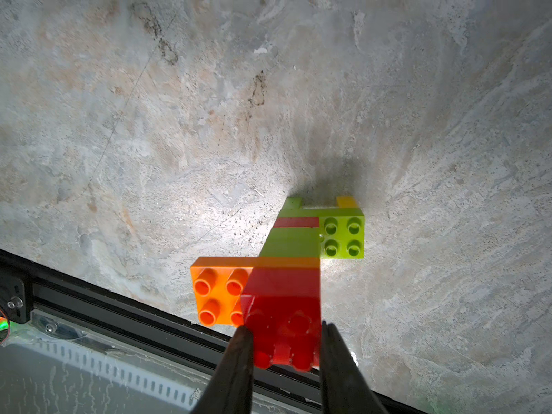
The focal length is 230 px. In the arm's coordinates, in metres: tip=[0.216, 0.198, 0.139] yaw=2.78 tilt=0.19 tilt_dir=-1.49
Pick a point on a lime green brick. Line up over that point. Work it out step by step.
Lime green brick: at (291, 242)
Going straight down, the gripper lands at: (283, 337)
Error right in the picture ≈ 0.001 m
Error up in the picture ≈ 0.017 m
Picture right, in the arm's axes = (cos(yaw), sin(yaw)) = (cos(2.78), sin(2.78)) = (-0.935, 0.354)
Picture up, in the arm's axes = (-sin(yaw), cos(yaw)) = (-0.354, -0.935)
Move = error right × picture right + error up × picture up = 0.001 × (-0.935, 0.354) + 0.017 × (-0.354, -0.935) = (-0.007, -0.016) m
New position = tip + move = (0.216, 0.198) + (-0.007, -0.016) = (0.209, 0.182) m
Distance to move = √((-0.007)² + (-0.016)²) = 0.017 m
Lined up to begin with (within 0.02 m)? 0.017 < 0.02, so yes
